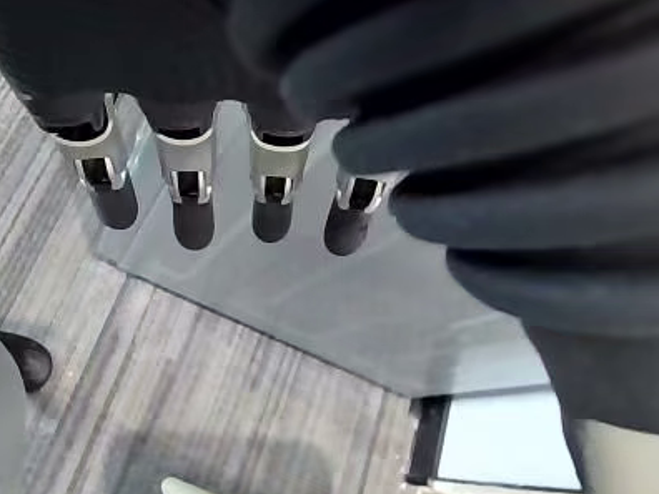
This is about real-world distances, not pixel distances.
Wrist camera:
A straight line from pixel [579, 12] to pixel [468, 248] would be 0.03 m long.
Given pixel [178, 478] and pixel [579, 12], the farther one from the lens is pixel [178, 478].
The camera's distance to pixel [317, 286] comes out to 0.54 m.
